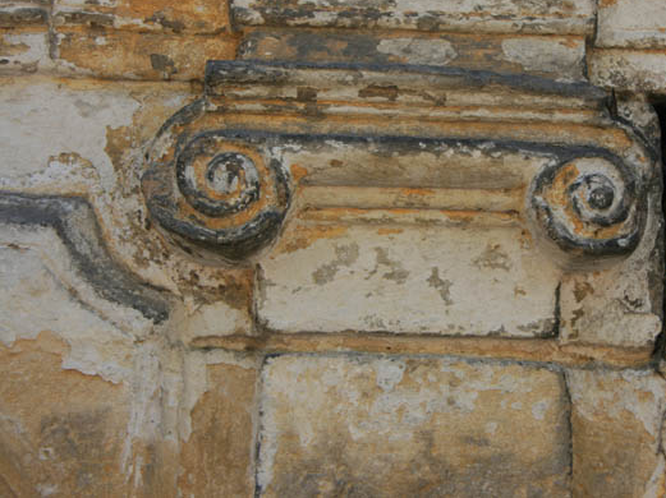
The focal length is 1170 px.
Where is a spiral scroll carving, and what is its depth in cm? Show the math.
Location: (219, 194)
Endpoints: (143, 185), (286, 203)
Span in the image = √((286 − 143)² + (203 − 185)²) = 144 px
Real span ≈ 17.0 cm
Distance from the camera = focal length × real span ÷ span in the image = 1170 × 17.0 ÷ 144 = 138.1 cm
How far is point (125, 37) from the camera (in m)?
1.490
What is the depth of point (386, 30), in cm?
147.2
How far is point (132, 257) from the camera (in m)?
1.458
